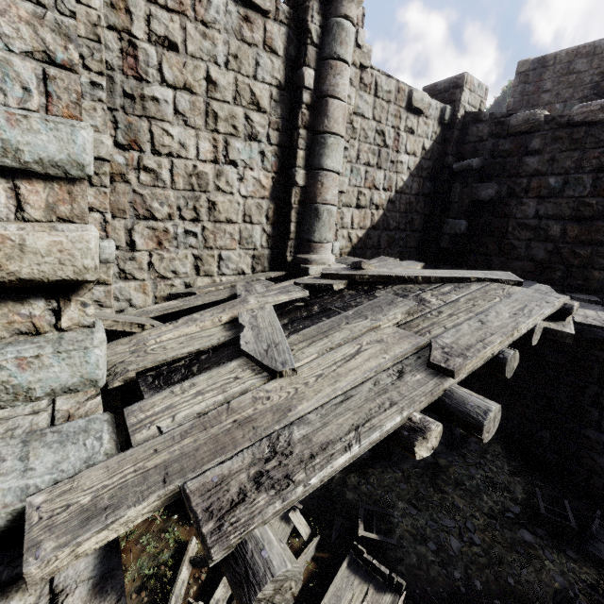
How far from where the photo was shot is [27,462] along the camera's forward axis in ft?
6.27

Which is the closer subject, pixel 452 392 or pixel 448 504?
pixel 452 392

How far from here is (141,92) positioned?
4254 mm

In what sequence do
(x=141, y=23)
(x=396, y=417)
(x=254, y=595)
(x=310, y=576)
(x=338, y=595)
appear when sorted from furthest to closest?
(x=310, y=576)
(x=338, y=595)
(x=141, y=23)
(x=396, y=417)
(x=254, y=595)

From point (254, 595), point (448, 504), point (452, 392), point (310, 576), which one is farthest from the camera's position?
point (448, 504)

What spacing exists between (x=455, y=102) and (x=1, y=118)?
9.43 meters

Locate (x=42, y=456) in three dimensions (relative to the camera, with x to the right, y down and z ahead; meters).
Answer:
(-1.69, 1.01, 1.97)

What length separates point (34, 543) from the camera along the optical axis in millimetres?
1495

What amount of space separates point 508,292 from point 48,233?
537 centimetres

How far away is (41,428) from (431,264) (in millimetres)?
9149

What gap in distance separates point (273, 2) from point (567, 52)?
11562mm

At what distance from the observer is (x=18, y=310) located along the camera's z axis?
101 inches

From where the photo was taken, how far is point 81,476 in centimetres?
183

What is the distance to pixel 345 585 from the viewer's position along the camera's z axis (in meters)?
4.64

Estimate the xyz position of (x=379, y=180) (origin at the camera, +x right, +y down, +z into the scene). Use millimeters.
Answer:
(1904, -2966, 7387)

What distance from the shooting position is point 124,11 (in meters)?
3.95

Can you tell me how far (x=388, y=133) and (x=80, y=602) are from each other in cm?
850

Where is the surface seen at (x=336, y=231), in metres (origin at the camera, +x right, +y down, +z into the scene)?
(0.75, -1.54, 6.60)

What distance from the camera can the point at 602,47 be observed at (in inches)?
382

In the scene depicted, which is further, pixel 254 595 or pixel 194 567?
pixel 194 567

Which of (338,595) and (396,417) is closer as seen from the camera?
(396,417)

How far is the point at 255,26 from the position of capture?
4922mm

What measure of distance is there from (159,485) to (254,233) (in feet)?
15.4
